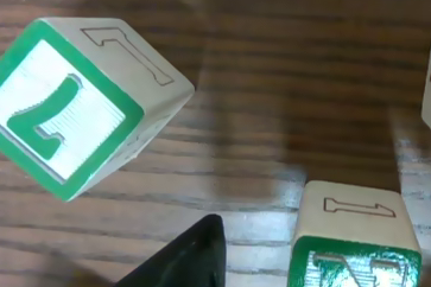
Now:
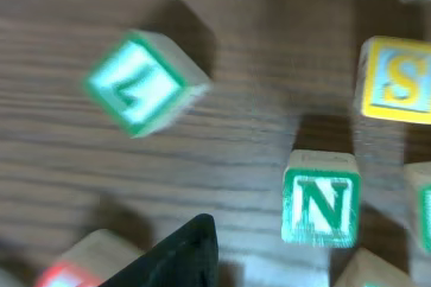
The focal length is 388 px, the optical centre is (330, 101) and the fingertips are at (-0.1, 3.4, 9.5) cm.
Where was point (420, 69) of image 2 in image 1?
out of view
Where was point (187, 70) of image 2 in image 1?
[143, 81]
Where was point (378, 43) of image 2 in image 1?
out of view
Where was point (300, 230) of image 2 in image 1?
out of view
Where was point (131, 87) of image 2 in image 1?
[47, 118]
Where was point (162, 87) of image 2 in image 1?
[98, 116]
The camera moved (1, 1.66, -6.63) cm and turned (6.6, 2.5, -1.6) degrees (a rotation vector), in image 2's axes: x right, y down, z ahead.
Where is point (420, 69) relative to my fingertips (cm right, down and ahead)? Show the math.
Same point in image 1: out of view, so can't triangulate
Depth by eye ≈ 14.6 cm
Right of the camera = (x − centre x) × depth ÷ focal length = (420 − 330) × 14.6 ÷ 388 = 3.4 cm
Down from the camera = (y − centre y) × depth ÷ focal length = (69 − 101) × 14.6 ÷ 388 = -1.2 cm
From the fingertips = (right, down, depth) − fingertips = (3.4, -1.2, 14.6) − (-0.1, 3.4, 9.5) = (3.5, -4.6, 5.1) cm
Between the fingers? no
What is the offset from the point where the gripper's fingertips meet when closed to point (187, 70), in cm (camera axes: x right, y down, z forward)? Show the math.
Same point in image 1: (143, 81)
Lens distortion: small
Without the rotation = (143, 81) rotated by (-6.6, -2.5, 1.6) degrees = (122, 120)
Parallax in x = 122 − 187 = -65 px
Pixels from centre = 122 − 330 = -208 px
Depth = (focal length × move right − pixels from centre × move ahead) ÷ parallax = (388 × 1 − (-208) × (-6.63)) ÷ (-65) = (388 − 1379.04) ÷ (-65) = -991.04 ÷ (-65) = 15.2 cm
Right of the camera = (x − centre x) × depth ÷ focal length = (187 − 330) × 15.2 ÷ 388 = -5.6 cm
Down from the camera = (y − centre y) × depth ÷ focal length = (70 − 101) × 15.2 ÷ 388 = -1.2 cm
From the fingertips = (right, down, depth) − fingertips = (-5.6, -1.2, 15.2) − (-0.1, 3.4, 9.5) = (-5.5, -4.6, 5.7) cm
Between the fingers? no
